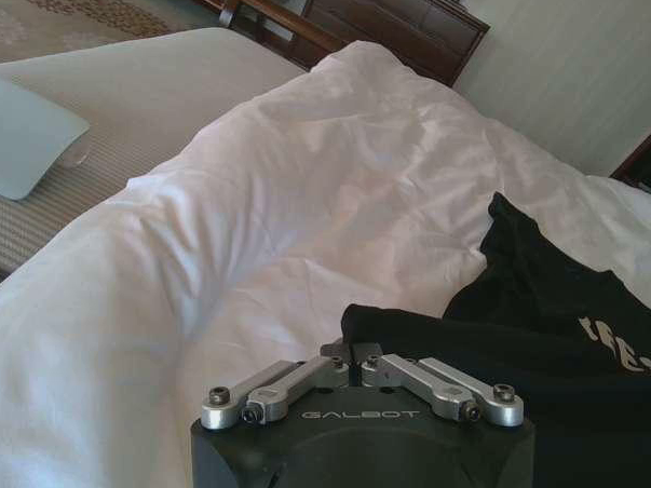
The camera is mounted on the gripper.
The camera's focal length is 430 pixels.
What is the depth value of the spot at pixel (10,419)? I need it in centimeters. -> 17.9cm
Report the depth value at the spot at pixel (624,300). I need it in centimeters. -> 68.9cm
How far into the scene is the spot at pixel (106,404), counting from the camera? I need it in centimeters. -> 20.1cm
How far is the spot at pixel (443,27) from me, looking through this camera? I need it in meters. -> 2.787m
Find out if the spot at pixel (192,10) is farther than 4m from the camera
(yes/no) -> No
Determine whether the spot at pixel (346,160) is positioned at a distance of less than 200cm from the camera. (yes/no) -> Yes
